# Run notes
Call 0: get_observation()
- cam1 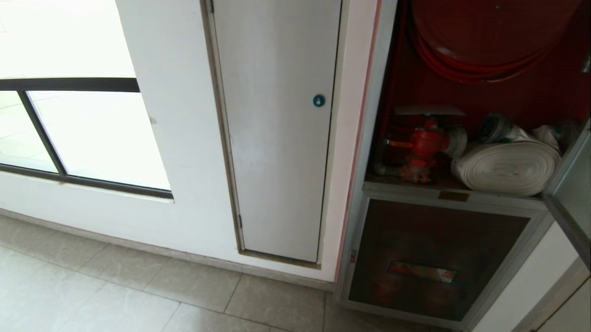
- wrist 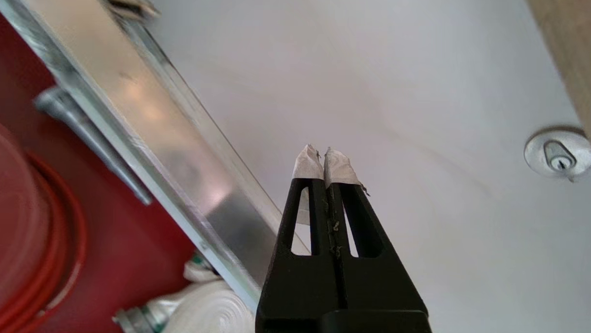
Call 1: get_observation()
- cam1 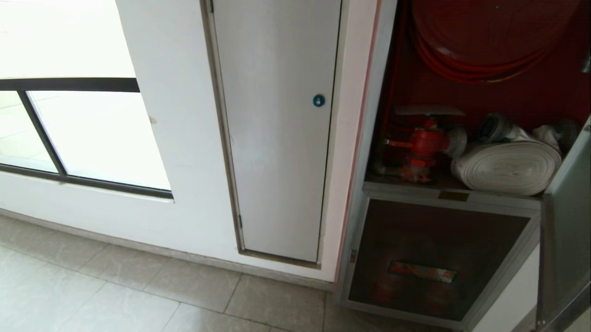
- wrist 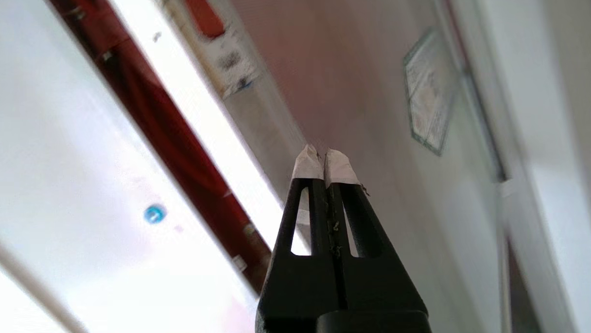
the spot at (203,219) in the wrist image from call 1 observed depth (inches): 26
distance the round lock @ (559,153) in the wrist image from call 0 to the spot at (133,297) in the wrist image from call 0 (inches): 29
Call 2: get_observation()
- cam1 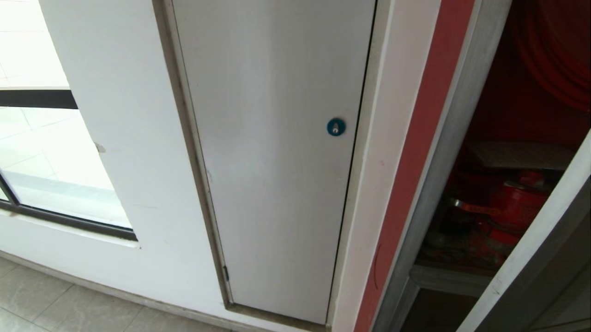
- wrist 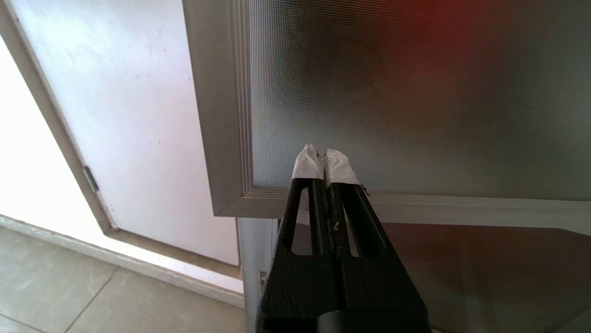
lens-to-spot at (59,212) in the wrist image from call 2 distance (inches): 45
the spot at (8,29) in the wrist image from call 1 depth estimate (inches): 29
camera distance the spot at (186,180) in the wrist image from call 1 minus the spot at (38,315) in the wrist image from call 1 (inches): -13
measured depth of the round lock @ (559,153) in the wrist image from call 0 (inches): 11
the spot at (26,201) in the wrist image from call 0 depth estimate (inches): 19
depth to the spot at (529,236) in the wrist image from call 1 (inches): 26
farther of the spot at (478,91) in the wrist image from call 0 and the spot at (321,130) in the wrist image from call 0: spot at (321,130) in the wrist image from call 0
